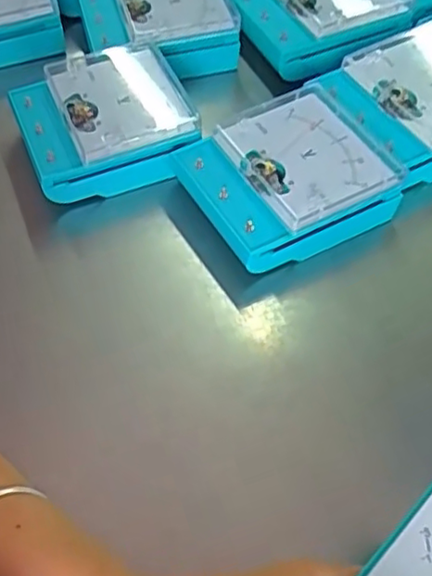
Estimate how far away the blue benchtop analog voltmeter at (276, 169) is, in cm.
40.4
